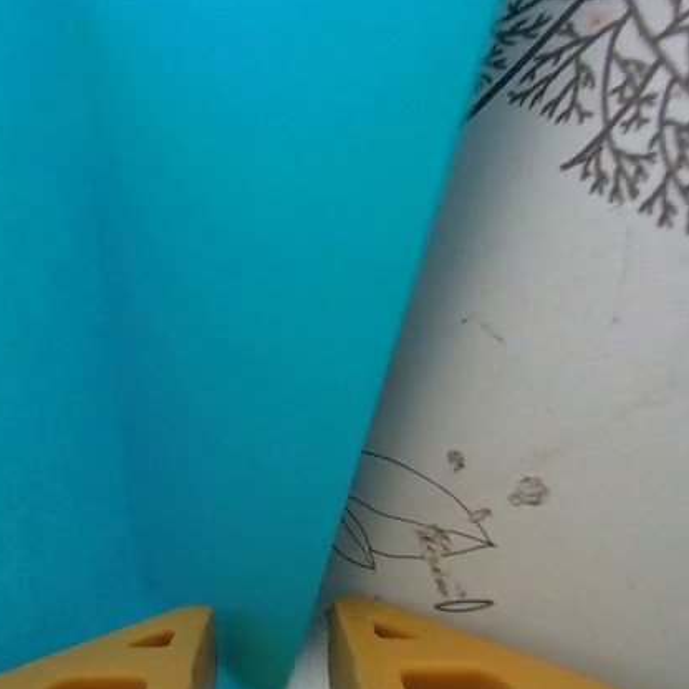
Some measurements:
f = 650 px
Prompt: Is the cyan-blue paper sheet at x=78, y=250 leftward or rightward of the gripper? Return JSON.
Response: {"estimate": "left"}

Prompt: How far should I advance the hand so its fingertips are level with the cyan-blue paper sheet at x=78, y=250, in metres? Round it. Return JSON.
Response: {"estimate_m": 0.02}

